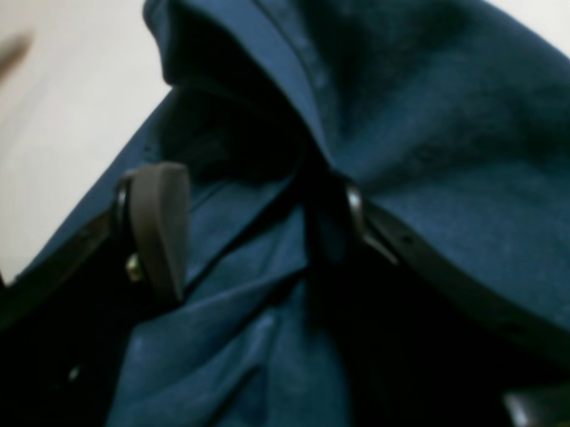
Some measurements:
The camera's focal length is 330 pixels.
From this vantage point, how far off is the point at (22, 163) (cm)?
Roughly 17.5 centimetres from the viewpoint.

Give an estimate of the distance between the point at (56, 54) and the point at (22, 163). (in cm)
Close to 7.9 centimetres.

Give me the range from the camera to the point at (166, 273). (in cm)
Around 8.5 centimetres.

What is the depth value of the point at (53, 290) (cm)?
Around 5.7 centimetres.

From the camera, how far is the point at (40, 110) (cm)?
Somewhere near 18.5 centimetres.

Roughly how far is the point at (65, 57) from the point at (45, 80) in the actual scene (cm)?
Somewhere around 2.0 centimetres.

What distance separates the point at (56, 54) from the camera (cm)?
Depth: 19.7 centimetres.

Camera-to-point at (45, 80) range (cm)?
It's roughly 19.1 centimetres from the lens.

